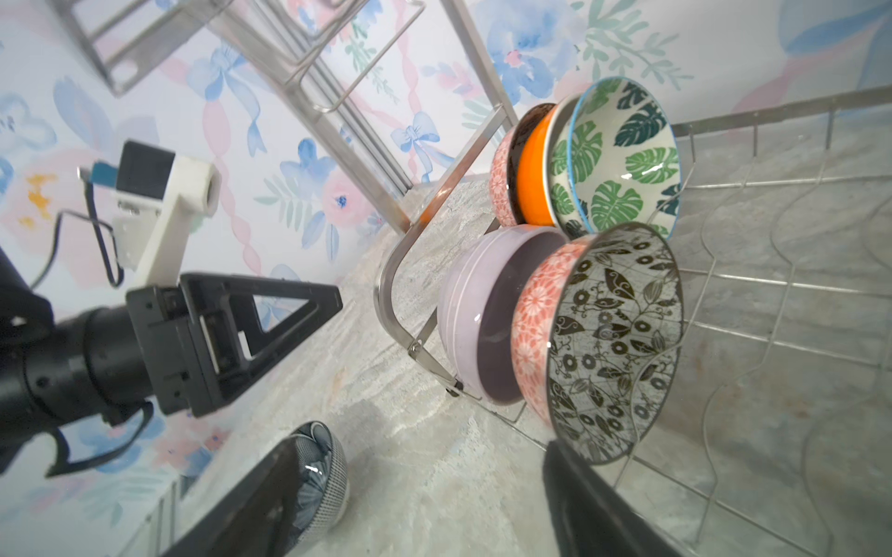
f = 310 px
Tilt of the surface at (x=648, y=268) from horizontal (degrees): 82
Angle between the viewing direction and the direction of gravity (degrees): 54
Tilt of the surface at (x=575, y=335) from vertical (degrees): 27
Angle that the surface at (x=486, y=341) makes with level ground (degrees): 88
